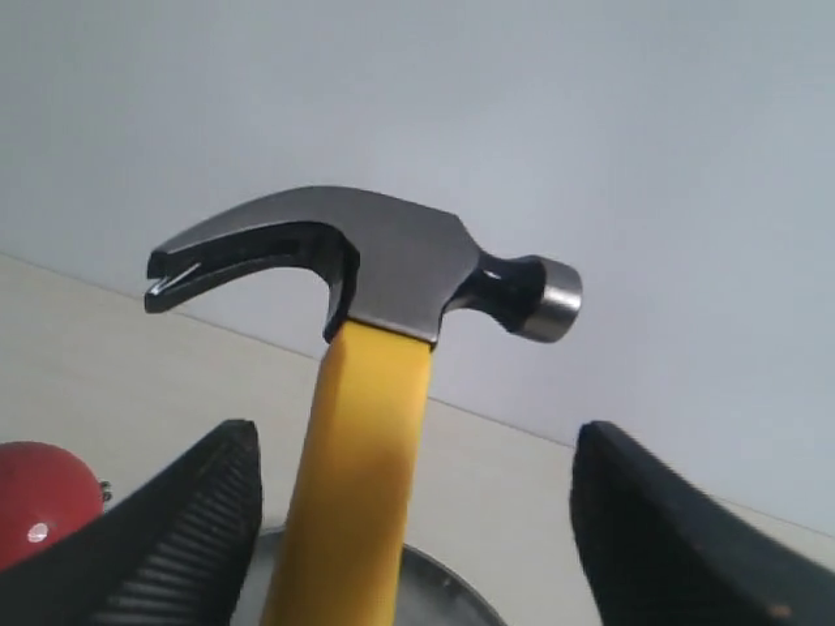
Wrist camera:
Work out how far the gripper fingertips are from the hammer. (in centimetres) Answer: ~2.5 centimetres
